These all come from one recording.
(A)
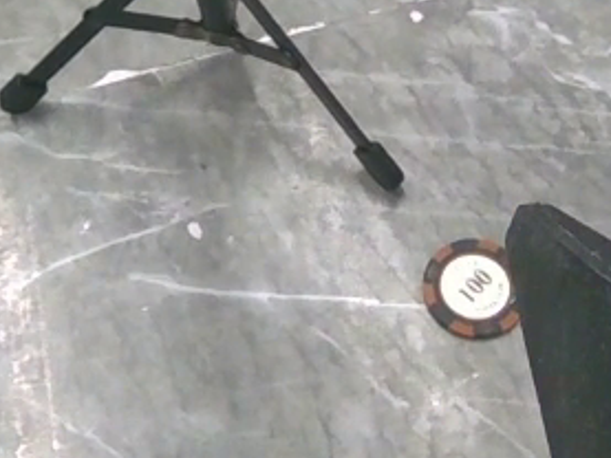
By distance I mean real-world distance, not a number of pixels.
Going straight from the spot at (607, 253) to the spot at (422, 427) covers 24.8cm.
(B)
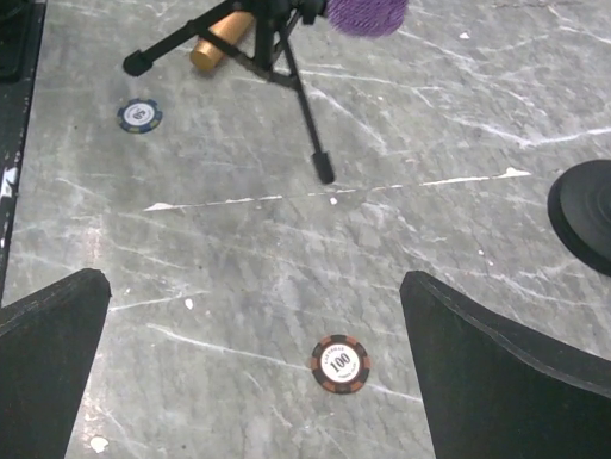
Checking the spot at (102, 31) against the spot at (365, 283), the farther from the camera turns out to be the spot at (102, 31).
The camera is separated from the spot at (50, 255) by 37.8cm.
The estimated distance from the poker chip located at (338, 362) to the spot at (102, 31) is 40.2cm.
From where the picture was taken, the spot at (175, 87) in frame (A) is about 42.8cm away.
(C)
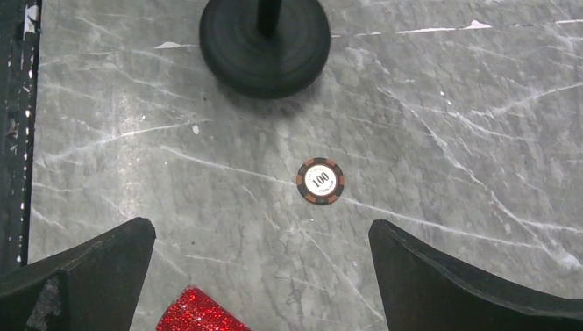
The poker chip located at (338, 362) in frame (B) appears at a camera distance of 35.6cm.
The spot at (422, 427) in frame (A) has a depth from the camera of 35.8cm.
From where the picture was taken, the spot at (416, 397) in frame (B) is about 35.1cm away.
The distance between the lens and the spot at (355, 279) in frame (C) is 29.8cm.
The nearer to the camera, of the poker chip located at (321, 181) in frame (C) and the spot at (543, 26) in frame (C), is the poker chip located at (321, 181) in frame (C).
